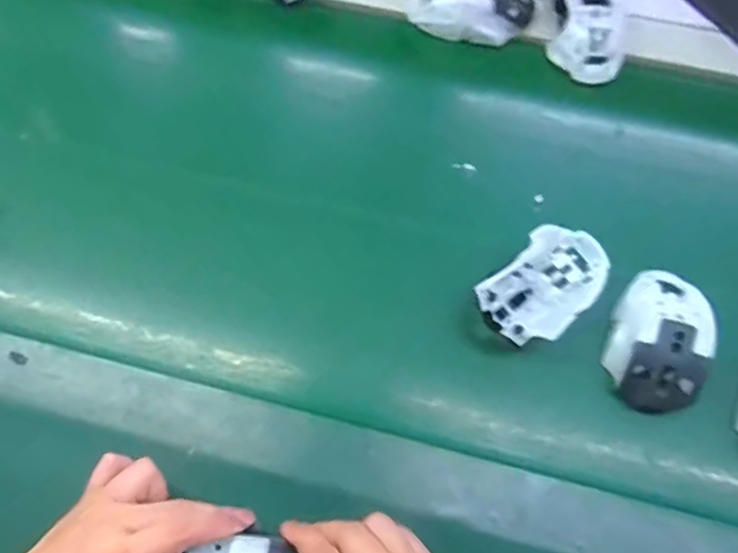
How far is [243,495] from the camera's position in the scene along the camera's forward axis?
42.1 centimetres

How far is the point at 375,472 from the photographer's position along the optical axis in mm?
439

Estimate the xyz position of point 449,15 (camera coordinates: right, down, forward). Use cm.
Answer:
(7.3, -24.1, 61.0)

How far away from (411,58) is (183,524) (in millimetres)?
562

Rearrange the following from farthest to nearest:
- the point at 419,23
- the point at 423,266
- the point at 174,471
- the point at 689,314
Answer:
1. the point at 423,266
2. the point at 419,23
3. the point at 689,314
4. the point at 174,471

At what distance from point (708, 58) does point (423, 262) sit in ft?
1.282

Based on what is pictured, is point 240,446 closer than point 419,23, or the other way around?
point 240,446

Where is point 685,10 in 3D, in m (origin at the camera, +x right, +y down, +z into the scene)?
(0.303, -0.253, 0.645)

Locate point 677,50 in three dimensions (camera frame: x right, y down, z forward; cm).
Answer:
(29.1, -21.1, 62.9)

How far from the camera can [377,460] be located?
0.444m

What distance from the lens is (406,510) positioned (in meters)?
0.425

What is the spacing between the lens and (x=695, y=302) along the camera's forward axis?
486 millimetres

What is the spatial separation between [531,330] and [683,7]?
0.395m

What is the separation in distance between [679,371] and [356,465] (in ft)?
0.807

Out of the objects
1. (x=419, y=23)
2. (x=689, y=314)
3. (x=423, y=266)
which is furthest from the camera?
(x=423, y=266)

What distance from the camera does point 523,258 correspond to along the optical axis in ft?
1.579

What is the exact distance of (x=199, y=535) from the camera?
36.4cm

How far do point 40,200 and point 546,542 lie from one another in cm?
106.8

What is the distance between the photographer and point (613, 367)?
47.3 cm

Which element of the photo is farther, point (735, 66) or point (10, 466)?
point (735, 66)

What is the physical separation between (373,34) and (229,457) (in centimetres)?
48.4

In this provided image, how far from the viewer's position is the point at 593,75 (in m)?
0.598
